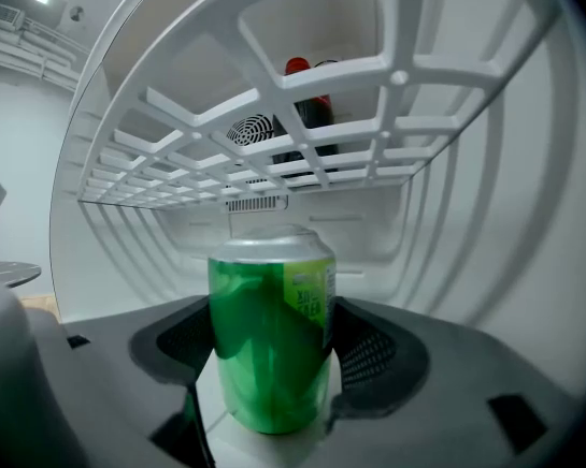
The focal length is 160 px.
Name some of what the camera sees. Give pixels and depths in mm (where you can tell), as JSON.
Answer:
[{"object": "white wire shelf", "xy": [285, 152]}, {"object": "green drink can", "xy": [273, 336], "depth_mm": 61}]

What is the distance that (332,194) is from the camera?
17.4cm

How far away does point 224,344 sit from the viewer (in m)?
0.066

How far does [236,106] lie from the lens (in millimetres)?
47

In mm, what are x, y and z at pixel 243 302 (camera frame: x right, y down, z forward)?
(-19, 28, 61)

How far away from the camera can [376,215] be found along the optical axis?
0.520ft

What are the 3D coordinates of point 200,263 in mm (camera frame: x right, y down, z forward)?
(-142, 48, 227)

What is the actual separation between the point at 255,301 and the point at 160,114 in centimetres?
8.3

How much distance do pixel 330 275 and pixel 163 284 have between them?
30.1cm

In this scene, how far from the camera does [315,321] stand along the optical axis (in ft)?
0.222

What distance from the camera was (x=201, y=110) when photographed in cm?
23.8

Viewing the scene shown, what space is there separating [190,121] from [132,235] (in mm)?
252

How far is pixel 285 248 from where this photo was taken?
0.067 m

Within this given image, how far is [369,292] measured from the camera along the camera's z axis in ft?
0.550

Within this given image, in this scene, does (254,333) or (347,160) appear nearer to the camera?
(254,333)

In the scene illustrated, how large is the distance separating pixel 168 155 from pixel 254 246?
0.074m

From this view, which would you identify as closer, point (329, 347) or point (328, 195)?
point (329, 347)

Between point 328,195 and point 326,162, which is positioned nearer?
point 326,162
